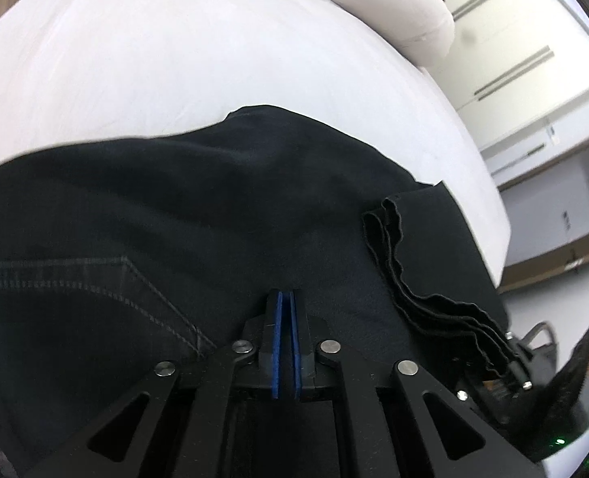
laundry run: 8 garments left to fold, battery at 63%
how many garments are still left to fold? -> 8 garments
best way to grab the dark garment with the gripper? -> Pinch a raised fold or edge
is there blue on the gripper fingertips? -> Yes, blue strips
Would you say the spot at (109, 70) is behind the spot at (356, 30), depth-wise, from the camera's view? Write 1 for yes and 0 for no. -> 0
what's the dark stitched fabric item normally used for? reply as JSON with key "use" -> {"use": "wearing as clothing"}
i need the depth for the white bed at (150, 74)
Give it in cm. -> The depth is 14.6 centimetres.
